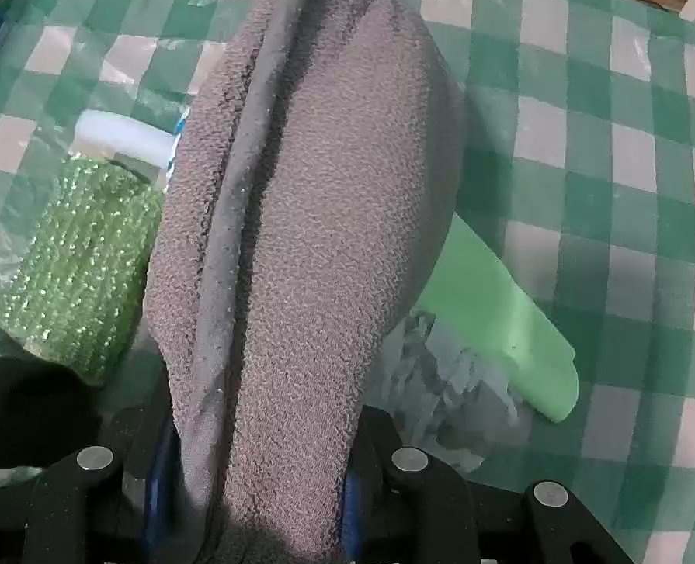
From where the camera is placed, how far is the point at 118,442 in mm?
82

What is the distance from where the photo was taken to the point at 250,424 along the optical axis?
0.087 metres

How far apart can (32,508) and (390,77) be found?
0.346 ft

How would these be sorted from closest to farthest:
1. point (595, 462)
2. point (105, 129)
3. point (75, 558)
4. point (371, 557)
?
point (75, 558)
point (371, 557)
point (595, 462)
point (105, 129)

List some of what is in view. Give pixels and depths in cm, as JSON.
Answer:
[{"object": "grey towel", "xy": [303, 212], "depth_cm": 9.2}, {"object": "checked table", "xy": [620, 134], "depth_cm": 23.2}]

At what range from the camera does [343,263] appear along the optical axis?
3.59 inches

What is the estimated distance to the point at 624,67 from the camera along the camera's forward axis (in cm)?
23.4

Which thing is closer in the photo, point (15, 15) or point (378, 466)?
point (378, 466)

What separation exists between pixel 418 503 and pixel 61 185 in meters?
0.239

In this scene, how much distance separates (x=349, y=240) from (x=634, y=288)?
199mm

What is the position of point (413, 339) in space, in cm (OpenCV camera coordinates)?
(2.5, 2.1, 17.9)

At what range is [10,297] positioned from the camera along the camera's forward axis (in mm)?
207

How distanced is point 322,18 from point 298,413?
0.081 meters

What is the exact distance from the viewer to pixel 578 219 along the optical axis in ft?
0.746

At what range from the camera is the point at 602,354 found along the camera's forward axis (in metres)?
0.214

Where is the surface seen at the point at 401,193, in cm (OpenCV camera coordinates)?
(1.1, -1.7, 9.4)

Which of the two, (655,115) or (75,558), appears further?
(655,115)

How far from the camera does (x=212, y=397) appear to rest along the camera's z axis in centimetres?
8.6
